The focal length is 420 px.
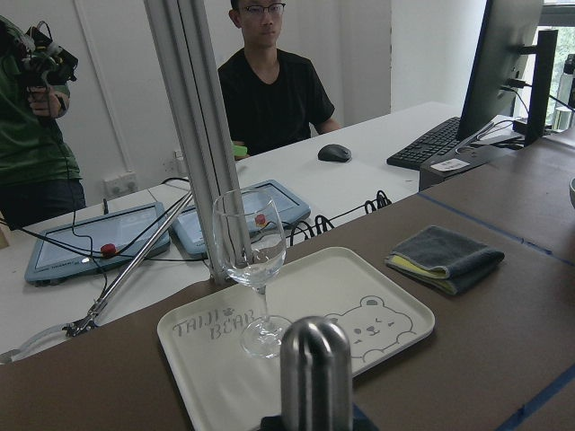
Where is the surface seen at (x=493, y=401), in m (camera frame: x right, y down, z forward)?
(0.206, 0.184, 0.417)

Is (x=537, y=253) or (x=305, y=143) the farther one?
(x=305, y=143)

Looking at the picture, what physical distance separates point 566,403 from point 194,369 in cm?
39.4

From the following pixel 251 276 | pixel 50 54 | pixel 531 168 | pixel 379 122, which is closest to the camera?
pixel 251 276

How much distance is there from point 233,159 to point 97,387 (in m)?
0.32

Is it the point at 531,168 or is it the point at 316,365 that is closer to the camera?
the point at 316,365

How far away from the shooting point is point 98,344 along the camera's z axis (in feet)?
1.80

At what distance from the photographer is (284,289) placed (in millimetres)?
608

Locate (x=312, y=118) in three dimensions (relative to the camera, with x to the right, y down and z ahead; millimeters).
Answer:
(104, -424, 1789)

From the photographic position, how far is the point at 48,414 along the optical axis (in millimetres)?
458

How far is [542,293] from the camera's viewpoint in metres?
0.54

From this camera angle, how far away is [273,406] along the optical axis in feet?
1.45

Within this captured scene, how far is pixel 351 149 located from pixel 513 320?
36.57 inches

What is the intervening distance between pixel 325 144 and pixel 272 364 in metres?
1.05

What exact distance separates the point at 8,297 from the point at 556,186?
109.3cm

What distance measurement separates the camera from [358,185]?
3.680 feet

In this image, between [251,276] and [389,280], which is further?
[389,280]

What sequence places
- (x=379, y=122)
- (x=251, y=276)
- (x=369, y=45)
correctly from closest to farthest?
(x=251, y=276)
(x=379, y=122)
(x=369, y=45)

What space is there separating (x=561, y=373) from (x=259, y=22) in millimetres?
1442

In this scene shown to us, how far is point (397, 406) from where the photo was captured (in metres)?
0.43

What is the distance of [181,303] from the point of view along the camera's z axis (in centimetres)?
60.3

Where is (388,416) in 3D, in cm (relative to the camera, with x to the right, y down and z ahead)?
(10.1, 19.8, 41.7)

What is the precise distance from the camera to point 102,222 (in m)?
1.05
